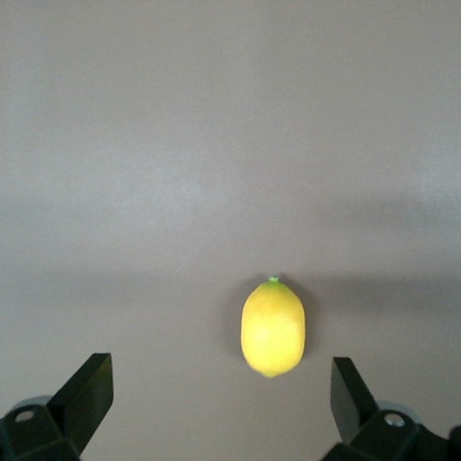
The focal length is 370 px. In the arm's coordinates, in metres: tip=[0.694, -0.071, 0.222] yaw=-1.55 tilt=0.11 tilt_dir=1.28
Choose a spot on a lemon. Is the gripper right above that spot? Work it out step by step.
Lemon: at (274, 314)
Where the gripper would land: (256, 288)
Offset right in the image ≈ 0.018 m
Offset up in the image ≈ -0.018 m
Image right, in the arm's axes = (cos(yaw), sin(yaw)) = (cos(-1.55), sin(-1.55)) = (0.021, -1.000)
Image up, in the arm's axes = (-sin(yaw), cos(yaw)) = (1.000, 0.021)
Move = offset right × image right + offset up × image up = 0.018 × (0.021, -1.000) + (-0.018) × (1.000, 0.021) = (-0.018, -0.018) m
Goal = tip + move = (0.694, -0.071) + (-0.018, -0.018) = (0.676, -0.089) m
Length of the move = √((-0.018)² + (-0.018)²) = 0.025 m
Lined up (within 0.02 m)? 0.025 ≥ 0.02, so no
